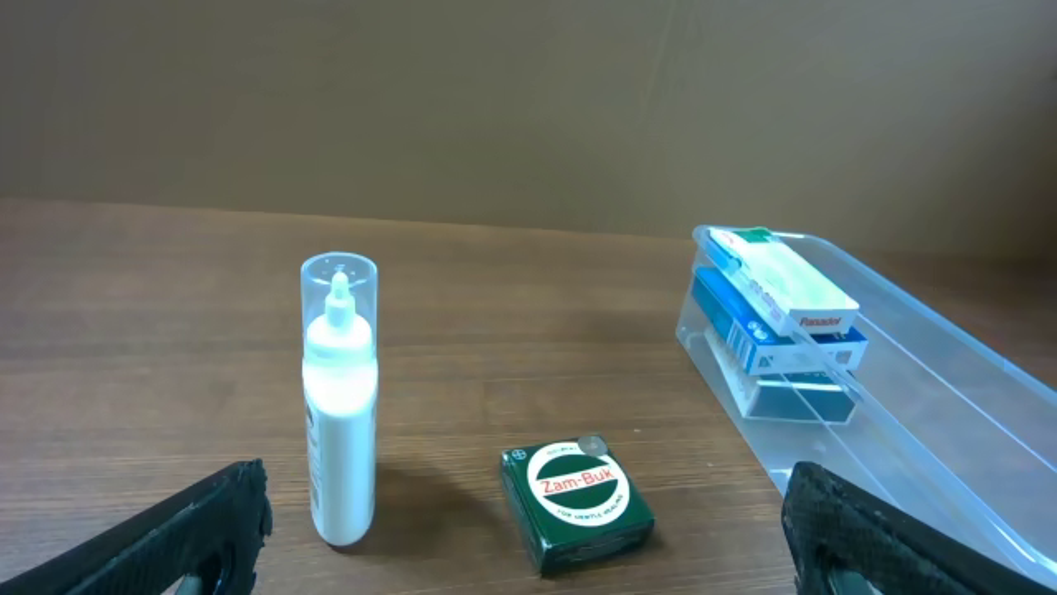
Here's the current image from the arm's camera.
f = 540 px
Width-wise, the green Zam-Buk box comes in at 6 centimeters.
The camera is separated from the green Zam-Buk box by 27 centimeters.
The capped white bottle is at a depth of 21 centimeters.
